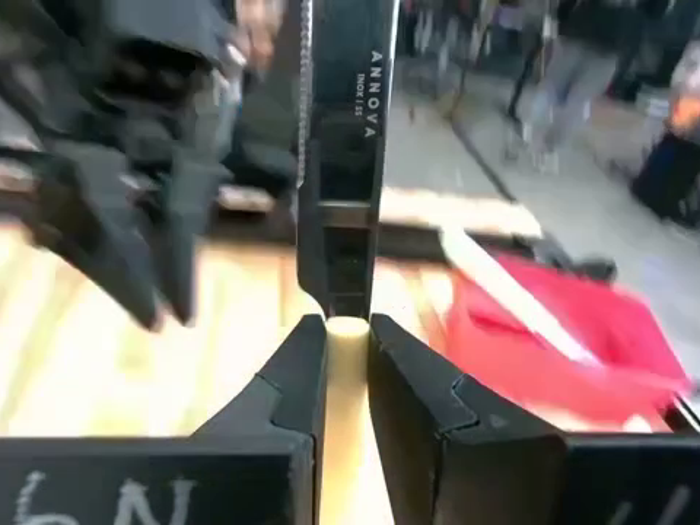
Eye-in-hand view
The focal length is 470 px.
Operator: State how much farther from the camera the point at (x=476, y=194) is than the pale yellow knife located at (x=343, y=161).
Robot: 272.2 cm
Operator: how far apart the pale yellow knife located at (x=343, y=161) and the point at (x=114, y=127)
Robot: 16.5 cm
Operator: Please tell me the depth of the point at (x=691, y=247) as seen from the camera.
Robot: 285.3 cm
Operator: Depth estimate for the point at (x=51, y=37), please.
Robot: 21.6 cm
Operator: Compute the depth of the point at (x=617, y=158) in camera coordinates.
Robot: 397.9 cm
